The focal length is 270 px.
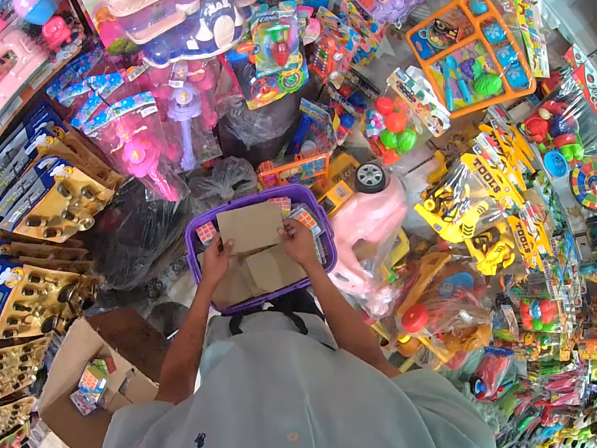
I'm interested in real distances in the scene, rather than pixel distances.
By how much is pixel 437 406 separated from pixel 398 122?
69.2cm

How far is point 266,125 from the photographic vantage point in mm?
937

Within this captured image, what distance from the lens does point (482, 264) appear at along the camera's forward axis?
796 mm

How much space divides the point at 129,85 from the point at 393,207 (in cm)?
106.2

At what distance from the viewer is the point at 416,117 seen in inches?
25.26

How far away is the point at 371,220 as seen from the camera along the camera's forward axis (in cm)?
112.7

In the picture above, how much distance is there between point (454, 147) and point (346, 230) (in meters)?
0.558

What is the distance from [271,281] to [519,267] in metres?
0.913

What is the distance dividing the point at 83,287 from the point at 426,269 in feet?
4.839

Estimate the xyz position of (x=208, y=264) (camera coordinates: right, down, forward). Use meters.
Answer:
(-0.216, 0.097, 0.615)

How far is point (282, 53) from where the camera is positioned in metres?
0.514

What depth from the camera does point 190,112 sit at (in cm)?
51.2

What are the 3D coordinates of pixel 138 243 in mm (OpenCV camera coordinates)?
(-656, 73, 955)

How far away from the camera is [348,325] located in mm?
514

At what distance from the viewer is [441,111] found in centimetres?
57.4

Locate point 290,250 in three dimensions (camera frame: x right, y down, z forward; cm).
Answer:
(-2.0, 6.5, 65.6)

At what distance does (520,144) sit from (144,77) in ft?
3.400

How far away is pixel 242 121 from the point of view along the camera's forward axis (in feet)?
3.083
